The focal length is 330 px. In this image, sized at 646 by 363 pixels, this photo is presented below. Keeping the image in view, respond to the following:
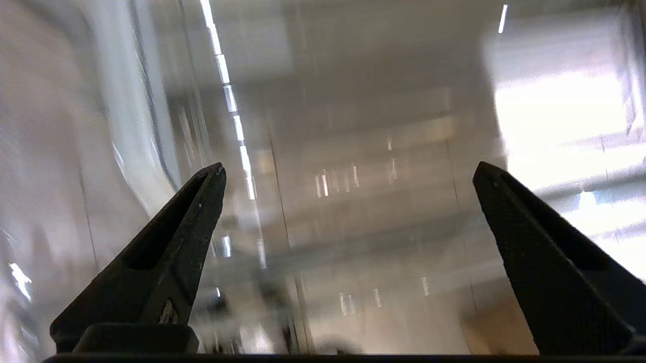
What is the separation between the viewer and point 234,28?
29.7 centimetres

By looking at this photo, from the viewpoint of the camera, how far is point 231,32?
0.298m

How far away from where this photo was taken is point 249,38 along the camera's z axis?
11.80 inches

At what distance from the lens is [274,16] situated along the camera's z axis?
11.73 inches

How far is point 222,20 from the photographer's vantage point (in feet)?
0.970

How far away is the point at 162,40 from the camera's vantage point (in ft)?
0.973
